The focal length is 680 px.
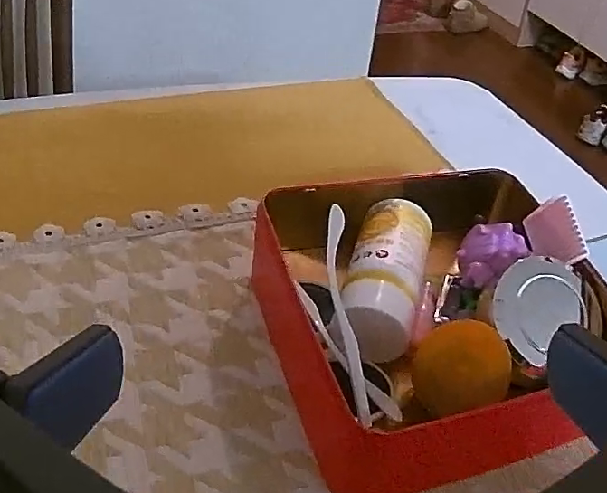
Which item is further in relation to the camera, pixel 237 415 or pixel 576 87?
pixel 576 87

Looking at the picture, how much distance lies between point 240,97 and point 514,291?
0.34 meters

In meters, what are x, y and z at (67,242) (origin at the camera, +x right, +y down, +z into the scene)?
(-0.161, 0.000, 0.444)

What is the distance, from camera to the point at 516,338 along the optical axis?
0.36 metres

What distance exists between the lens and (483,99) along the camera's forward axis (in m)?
0.68

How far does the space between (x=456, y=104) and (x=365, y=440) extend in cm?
45.6

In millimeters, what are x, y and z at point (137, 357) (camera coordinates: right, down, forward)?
(-95, 65, 381)

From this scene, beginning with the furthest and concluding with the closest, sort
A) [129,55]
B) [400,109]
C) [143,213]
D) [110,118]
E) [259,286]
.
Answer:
[129,55], [400,109], [110,118], [143,213], [259,286]

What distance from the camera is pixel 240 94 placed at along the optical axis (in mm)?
618

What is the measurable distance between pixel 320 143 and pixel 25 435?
1.654 ft

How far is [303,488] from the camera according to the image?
33.0 cm

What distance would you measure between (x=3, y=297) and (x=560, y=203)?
0.35 metres

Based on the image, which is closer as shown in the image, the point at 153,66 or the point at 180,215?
the point at 180,215

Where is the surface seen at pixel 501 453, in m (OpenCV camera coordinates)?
(0.101, 0.110, 0.332)

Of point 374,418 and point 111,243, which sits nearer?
point 374,418

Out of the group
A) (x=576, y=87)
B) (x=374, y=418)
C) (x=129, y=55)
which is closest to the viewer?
(x=374, y=418)

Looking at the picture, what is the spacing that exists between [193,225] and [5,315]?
0.15m

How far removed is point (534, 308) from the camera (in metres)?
0.37

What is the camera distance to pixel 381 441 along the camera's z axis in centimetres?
28.5

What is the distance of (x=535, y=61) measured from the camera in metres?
2.63

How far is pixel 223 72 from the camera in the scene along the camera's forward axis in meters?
1.39

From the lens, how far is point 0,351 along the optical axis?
0.37 m

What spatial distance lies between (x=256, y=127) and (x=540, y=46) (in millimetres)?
2447
